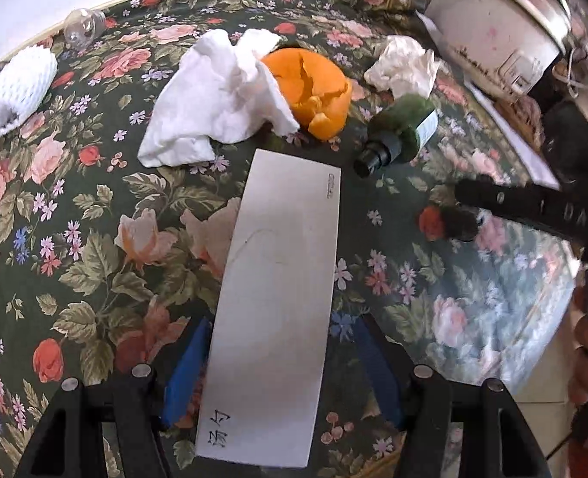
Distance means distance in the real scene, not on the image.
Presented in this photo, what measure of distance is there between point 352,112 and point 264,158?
0.103 m

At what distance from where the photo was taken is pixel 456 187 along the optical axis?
14.7cm

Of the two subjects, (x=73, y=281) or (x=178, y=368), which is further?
(x=73, y=281)

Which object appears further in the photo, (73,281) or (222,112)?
(222,112)

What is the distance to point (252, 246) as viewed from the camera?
115 millimetres

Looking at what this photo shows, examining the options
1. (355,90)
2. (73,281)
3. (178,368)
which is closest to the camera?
(178,368)

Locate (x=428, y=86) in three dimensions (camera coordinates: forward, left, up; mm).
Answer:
(180, -116, 133)

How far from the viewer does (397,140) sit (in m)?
0.150

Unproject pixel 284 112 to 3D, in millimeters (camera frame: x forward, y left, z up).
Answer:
(117, 4, 60)

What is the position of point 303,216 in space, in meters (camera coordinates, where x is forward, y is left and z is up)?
(0.125, -0.004, 0.011)

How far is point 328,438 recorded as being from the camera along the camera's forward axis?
104 mm

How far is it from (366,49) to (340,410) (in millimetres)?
352

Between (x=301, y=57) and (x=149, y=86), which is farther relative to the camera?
(x=149, y=86)

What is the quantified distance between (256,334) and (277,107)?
0.104 metres

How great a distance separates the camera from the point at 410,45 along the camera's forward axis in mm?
191

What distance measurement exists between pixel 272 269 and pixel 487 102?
448 millimetres

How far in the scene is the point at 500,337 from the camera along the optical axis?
0.148 metres

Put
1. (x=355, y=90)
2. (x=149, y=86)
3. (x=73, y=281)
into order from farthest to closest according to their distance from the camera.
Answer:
(x=355, y=90) → (x=149, y=86) → (x=73, y=281)

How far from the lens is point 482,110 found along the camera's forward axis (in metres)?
0.281

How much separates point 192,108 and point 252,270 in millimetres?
100

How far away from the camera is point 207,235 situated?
0.425 ft

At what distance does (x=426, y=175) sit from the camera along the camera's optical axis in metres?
0.184

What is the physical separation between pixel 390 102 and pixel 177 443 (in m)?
0.292
